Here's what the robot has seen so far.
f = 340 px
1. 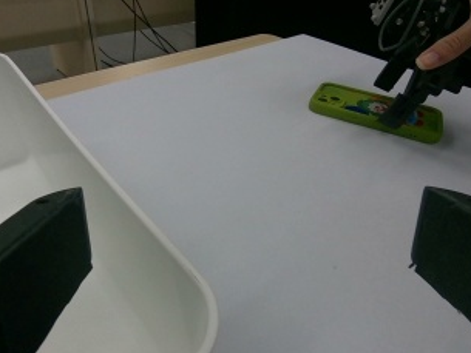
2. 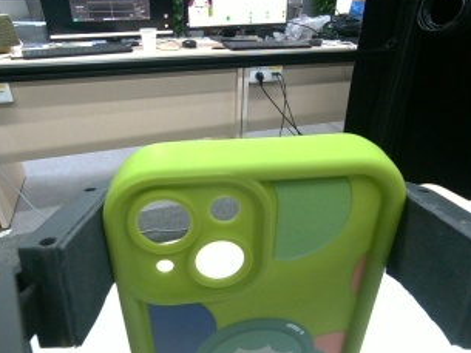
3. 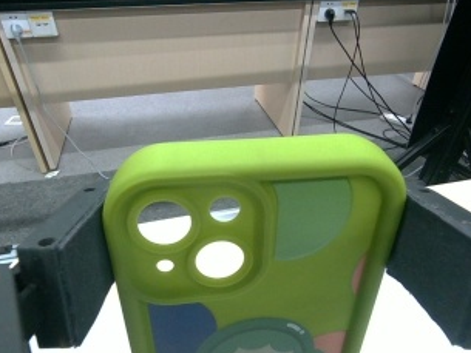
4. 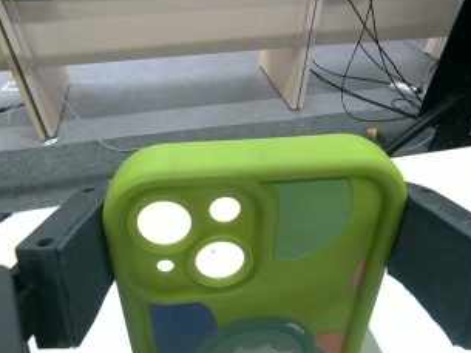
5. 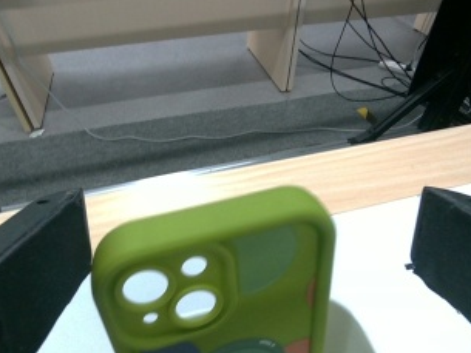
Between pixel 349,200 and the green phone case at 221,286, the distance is 25 cm.
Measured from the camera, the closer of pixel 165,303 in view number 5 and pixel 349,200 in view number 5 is pixel 165,303 in view number 5.
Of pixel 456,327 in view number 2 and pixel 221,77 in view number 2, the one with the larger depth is pixel 221,77 in view number 2.
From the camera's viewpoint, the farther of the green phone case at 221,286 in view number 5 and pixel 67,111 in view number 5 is pixel 67,111 in view number 5.
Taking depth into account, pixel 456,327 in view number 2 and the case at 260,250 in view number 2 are 5 cm apart.
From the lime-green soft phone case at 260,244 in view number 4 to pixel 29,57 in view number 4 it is 151 cm.
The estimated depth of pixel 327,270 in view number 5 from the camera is 11 cm.
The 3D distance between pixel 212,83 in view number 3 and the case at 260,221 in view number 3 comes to 149 cm.
